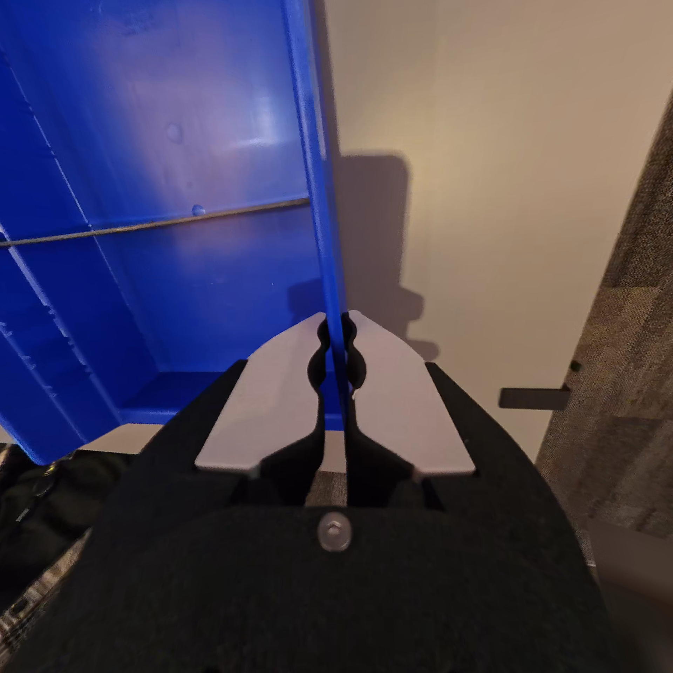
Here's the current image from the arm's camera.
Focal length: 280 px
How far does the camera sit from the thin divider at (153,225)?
~7.1 inches
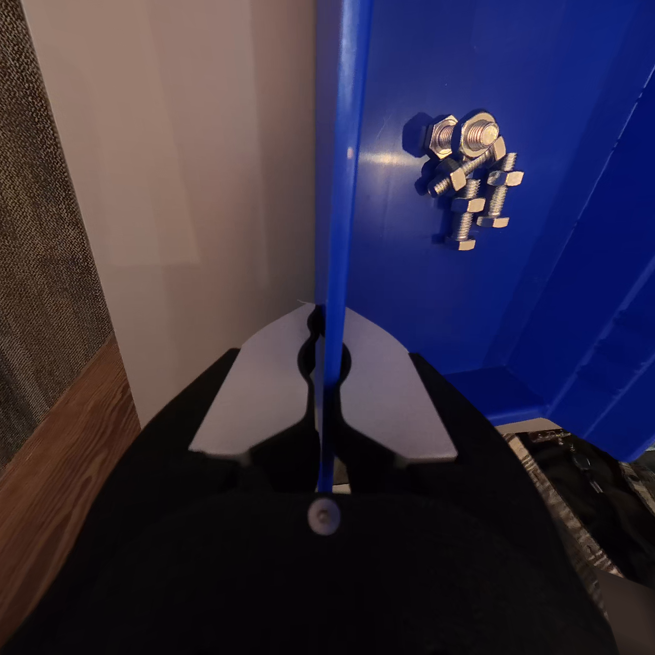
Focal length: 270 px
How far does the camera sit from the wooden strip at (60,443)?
~13.6 inches
